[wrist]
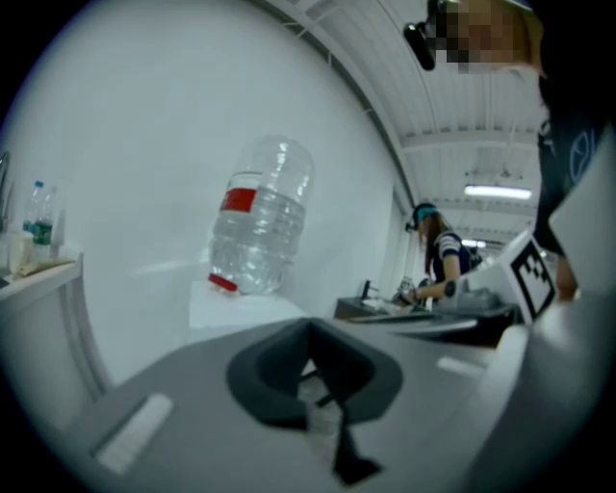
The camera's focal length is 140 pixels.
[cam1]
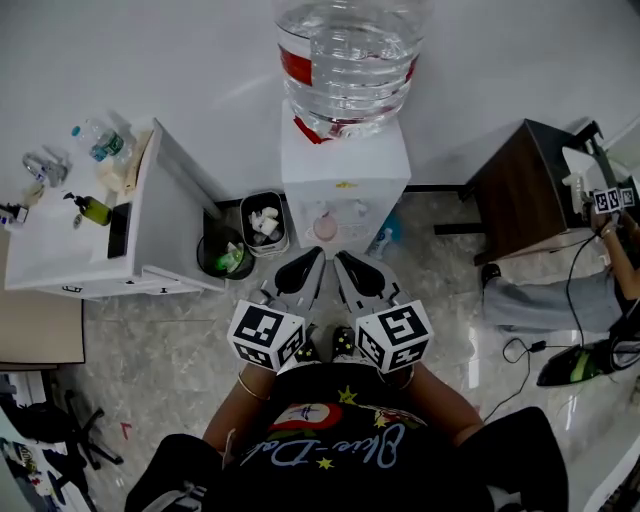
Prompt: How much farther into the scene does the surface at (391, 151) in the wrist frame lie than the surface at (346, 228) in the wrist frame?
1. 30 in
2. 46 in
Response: 1.

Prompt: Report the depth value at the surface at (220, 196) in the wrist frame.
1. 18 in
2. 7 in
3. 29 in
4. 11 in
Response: 1.

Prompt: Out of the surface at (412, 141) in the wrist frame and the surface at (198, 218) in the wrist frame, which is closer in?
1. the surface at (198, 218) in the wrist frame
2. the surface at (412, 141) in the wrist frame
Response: 1.

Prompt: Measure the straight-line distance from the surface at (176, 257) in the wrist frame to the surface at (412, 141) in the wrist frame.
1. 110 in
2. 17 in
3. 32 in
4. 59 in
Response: 1.

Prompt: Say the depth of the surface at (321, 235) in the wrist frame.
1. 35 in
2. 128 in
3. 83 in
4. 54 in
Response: 1.

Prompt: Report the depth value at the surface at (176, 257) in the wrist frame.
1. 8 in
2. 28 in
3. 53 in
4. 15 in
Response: 4.

